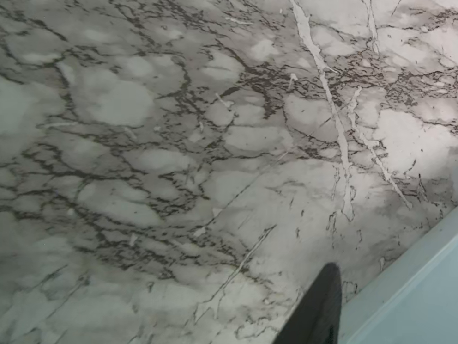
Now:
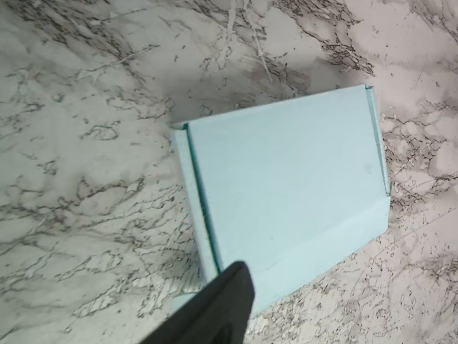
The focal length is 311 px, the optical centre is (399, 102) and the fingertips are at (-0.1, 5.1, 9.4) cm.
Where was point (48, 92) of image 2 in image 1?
out of view
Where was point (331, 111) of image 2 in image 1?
out of view
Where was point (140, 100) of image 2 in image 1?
[272, 313]
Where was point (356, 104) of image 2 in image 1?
out of view
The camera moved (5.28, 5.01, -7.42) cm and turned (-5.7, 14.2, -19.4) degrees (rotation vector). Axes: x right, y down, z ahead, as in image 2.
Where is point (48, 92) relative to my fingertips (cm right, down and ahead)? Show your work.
Same point in image 1: out of view, so can't triangulate
Depth ≈ 17.9 cm
Right of the camera ≈ -20.4 cm
Down from the camera ≈ -0.6 cm
From the fingertips = (right, down, depth) - fingertips = (-20.4, -0.6, 17.9) - (-0.1, 5.1, 9.4) = (-20.3, -5.7, 8.5) cm
Between the fingers? no
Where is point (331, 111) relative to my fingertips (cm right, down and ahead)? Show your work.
Same point in image 1: out of view, so can't triangulate
Depth ≈ 26.1 cm
Right of the camera = (x - centre x) · depth / focal length = (331 - 399) · 26.1 / 311 = -5.7 cm
Down from the camera = (y - centre y) · depth / focal length = (111 - 102) · 26.1 / 311 = 0.8 cm
From the fingertips = (right, down, depth) - fingertips = (-5.7, 0.8, 26.1) - (-0.1, 5.1, 9.4) = (-5.6, -4.3, 16.7) cm
Between the fingers? no
